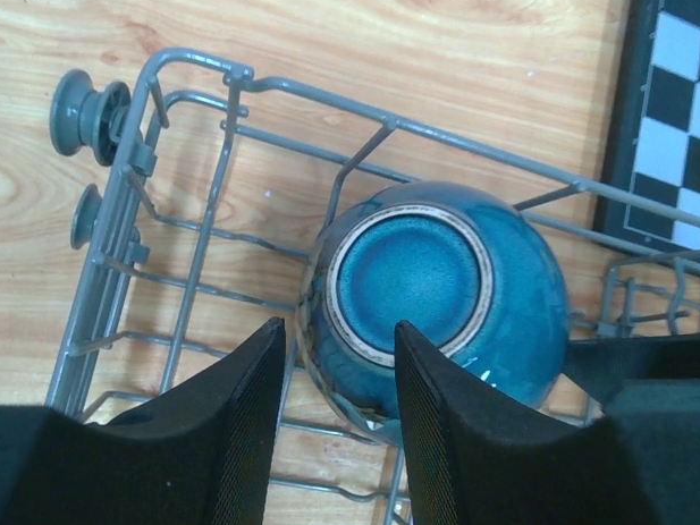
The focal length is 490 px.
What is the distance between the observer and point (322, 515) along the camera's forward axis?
0.254m

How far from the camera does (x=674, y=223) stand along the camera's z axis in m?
0.303

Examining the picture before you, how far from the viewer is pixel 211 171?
252 mm

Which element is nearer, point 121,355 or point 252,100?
point 121,355

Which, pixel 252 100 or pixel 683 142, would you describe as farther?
pixel 683 142

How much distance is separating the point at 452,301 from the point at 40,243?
0.631 feet

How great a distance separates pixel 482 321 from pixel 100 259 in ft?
0.408

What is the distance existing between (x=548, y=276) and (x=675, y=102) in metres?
0.206

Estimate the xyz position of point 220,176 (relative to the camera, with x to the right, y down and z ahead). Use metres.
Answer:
(-0.067, -0.044, 0.250)

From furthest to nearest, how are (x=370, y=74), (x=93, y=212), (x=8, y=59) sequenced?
(x=370, y=74)
(x=8, y=59)
(x=93, y=212)

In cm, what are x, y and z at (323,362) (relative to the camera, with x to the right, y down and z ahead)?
(-1.0, 3.8, 18.8)

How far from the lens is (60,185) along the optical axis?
0.760ft

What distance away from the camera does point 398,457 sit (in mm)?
260

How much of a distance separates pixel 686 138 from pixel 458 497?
0.333 meters

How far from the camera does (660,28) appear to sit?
31.1 cm

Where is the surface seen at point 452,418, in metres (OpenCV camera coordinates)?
(0.016, 0.025, 0.077)

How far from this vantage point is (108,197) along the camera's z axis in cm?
15.1

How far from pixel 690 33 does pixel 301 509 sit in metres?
0.374

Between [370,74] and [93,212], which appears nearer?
[93,212]

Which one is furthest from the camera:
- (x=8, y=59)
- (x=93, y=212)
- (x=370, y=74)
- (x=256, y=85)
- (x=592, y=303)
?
(x=592, y=303)

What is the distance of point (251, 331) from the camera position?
0.251m

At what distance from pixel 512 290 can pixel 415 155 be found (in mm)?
132

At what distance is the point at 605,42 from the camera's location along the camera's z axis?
1.061 feet
